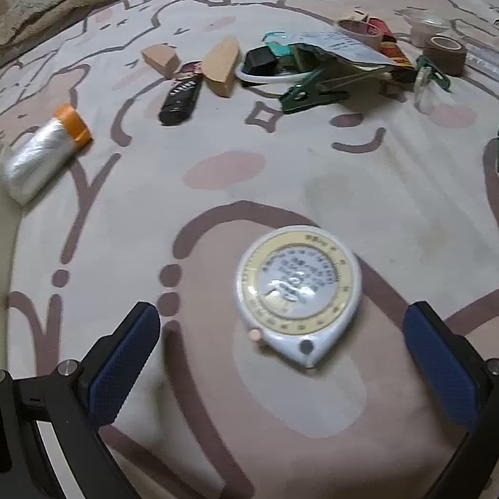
The real width of the round tape measure is roughly 5 centimetres.
Comparing the round tape measure and the silver roll, the smaller distance from the camera belongs to the round tape measure.
In the real scene, the round tape measure at column 296, row 280 and the silver roll at column 31, row 166 are separated by 22 centimetres, point to point.
